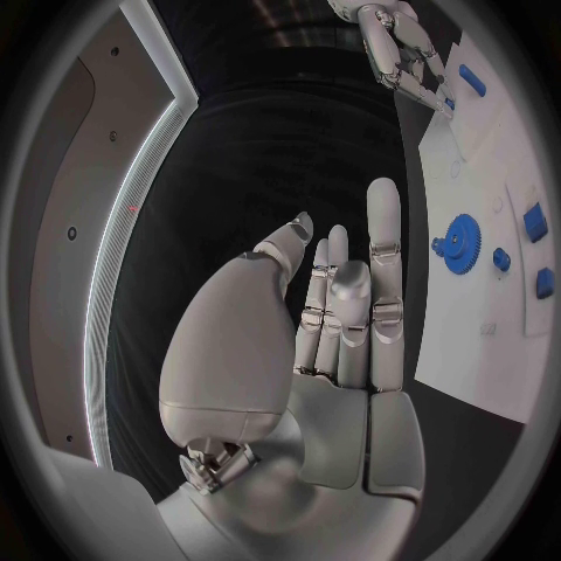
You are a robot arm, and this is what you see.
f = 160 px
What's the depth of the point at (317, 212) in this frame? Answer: 59.8 cm
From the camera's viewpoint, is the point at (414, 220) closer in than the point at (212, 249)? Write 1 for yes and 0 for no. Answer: 1
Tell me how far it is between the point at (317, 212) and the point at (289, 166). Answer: 24.1 cm
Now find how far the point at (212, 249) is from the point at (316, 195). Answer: 48.4 cm
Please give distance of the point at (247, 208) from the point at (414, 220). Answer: 61.5 cm
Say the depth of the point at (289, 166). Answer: 66.4 cm
